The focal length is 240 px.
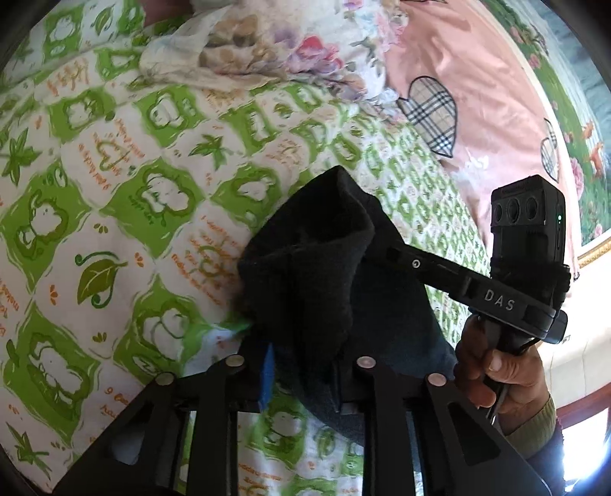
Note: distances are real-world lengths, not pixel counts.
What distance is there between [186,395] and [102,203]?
0.086 metres

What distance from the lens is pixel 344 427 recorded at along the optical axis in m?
0.108

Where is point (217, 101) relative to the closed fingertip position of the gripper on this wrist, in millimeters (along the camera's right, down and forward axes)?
(-58, -144, 1)

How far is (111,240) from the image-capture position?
2.87 inches

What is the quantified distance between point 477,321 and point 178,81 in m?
0.288

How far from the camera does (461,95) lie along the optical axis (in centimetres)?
32.1

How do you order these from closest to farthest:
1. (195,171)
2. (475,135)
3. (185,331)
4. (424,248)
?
(185,331)
(195,171)
(424,248)
(475,135)

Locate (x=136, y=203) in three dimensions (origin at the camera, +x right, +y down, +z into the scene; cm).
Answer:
(-7.3, -2.4, 8.4)

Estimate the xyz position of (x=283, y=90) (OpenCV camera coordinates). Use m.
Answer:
(-0.016, -0.159, 0.184)

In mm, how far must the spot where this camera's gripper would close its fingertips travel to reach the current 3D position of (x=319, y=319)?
43

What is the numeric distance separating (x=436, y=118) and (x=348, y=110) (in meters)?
0.291

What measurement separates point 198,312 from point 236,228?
48mm

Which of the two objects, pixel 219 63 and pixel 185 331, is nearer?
pixel 185 331

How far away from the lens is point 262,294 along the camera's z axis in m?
0.095

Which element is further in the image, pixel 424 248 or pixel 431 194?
pixel 431 194

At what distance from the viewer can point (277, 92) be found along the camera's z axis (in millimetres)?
178

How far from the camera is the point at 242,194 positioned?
0.417 ft

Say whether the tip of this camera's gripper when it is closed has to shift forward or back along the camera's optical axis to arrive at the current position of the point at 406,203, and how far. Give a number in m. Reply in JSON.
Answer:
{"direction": "forward", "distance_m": 0.169}

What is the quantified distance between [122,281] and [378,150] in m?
0.312

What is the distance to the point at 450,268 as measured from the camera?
11.4 centimetres

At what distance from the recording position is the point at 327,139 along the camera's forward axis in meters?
0.208

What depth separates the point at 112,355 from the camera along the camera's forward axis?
0.062 meters

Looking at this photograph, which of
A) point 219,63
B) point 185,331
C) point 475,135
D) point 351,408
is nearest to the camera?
point 351,408

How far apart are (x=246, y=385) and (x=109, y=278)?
0.066 m

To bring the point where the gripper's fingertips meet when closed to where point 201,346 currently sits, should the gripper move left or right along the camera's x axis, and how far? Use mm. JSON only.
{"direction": "left", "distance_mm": 44}

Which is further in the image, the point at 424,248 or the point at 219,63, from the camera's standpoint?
the point at 424,248

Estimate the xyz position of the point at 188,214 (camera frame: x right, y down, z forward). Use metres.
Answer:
(-0.053, -0.020, 0.102)
